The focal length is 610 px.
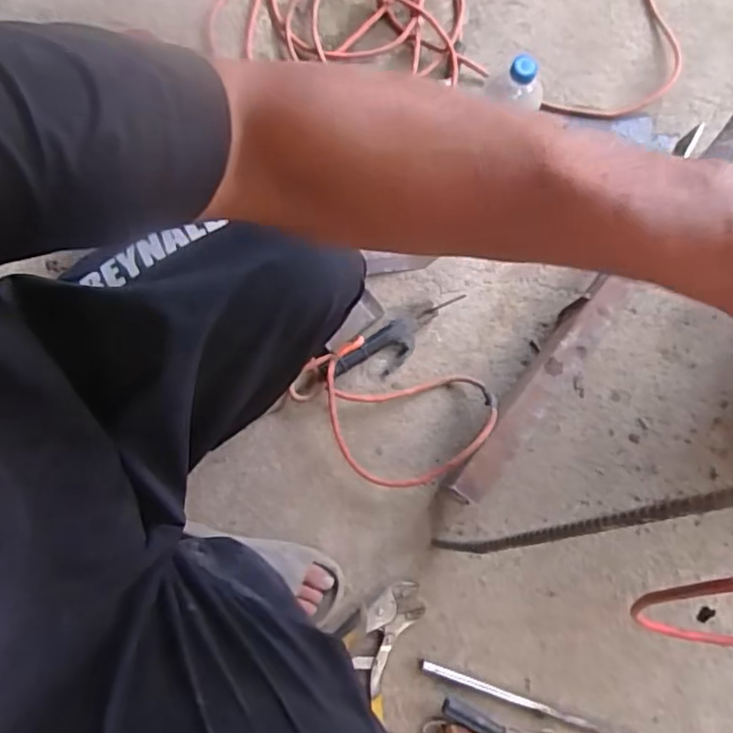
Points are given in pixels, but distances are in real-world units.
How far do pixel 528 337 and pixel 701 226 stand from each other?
0.69m

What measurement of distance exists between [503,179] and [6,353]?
252 millimetres

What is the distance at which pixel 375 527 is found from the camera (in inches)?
34.19

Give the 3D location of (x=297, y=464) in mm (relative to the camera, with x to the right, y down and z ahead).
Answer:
(-96, 137, 863)

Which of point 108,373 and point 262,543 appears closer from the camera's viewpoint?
point 108,373

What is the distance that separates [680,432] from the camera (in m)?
0.90

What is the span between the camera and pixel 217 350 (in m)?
0.51

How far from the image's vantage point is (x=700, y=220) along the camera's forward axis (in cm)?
24.2

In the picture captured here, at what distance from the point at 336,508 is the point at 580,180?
0.69 m

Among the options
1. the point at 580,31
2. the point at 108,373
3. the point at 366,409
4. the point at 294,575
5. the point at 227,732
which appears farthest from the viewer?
the point at 580,31

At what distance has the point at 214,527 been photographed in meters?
0.84

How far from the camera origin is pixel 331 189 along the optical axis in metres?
0.30

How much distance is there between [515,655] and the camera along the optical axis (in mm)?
838

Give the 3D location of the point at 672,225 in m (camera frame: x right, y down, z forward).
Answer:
(0.125, -0.057, 0.244)

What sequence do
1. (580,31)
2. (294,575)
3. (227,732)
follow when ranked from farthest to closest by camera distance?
(580,31), (294,575), (227,732)

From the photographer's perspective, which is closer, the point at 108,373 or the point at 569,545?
the point at 108,373

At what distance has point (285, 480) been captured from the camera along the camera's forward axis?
863 millimetres

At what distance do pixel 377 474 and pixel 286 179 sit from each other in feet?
2.01

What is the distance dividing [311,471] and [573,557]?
0.39 m

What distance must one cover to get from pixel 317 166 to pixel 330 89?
3.5cm

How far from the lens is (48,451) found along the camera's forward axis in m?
0.40

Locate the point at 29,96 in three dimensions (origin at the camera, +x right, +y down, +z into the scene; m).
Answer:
(-0.129, -0.104, 0.234)

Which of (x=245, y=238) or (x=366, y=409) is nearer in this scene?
(x=245, y=238)
